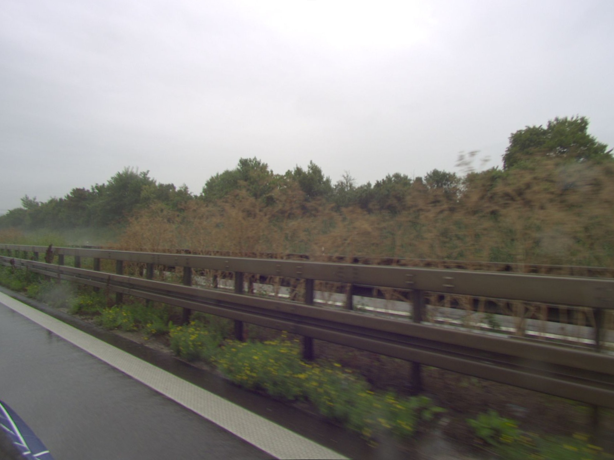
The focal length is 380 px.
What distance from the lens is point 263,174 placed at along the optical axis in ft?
155

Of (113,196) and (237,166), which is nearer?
(237,166)

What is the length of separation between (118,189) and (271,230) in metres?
46.8

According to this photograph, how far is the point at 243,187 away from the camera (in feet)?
161

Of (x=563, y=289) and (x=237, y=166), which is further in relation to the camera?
(x=237, y=166)

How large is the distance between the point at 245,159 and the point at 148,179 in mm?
34097

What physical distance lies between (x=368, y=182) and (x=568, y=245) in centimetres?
3317

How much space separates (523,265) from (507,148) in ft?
100

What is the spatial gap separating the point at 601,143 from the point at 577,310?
3246cm

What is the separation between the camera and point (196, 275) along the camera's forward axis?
9533mm

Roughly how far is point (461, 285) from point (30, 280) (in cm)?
1246

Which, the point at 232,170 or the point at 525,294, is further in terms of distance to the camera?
the point at 232,170

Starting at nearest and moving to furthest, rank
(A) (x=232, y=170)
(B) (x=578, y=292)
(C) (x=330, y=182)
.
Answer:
1. (B) (x=578, y=292)
2. (C) (x=330, y=182)
3. (A) (x=232, y=170)

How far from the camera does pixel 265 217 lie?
46.1 metres

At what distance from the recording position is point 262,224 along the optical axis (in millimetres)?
45819

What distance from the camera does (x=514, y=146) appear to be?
31036mm

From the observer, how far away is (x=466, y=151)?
14.1 ft

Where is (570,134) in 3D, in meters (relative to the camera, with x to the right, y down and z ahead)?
(19.61, -6.93, 28.10)

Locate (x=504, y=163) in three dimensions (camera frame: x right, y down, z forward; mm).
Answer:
(17068, -5594, 32789)

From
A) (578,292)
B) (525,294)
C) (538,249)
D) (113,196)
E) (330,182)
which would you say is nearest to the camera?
(578,292)

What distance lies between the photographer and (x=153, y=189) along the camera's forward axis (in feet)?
242

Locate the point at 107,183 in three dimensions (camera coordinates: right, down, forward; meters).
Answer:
(-39.40, -9.02, 76.13)

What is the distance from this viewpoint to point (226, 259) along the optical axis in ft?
26.3
